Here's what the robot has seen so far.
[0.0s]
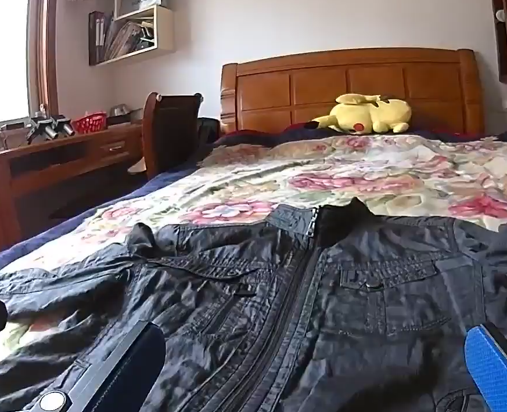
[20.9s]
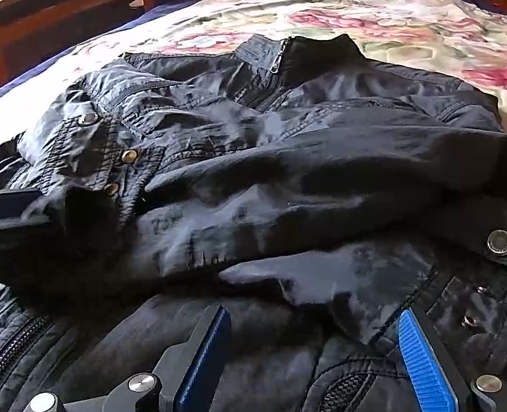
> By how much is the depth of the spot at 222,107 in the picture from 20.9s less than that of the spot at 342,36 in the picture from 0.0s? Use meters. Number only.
1.47
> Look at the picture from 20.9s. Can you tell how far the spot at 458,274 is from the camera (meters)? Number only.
0.15
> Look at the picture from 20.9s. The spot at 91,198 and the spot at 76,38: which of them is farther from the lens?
spot at 76,38
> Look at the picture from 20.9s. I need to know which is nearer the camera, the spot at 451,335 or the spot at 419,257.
spot at 451,335
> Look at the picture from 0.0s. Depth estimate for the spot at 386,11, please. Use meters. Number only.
1.67
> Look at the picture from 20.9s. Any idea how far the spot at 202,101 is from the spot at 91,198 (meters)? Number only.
0.18
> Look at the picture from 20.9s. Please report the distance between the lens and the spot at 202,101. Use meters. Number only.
0.34
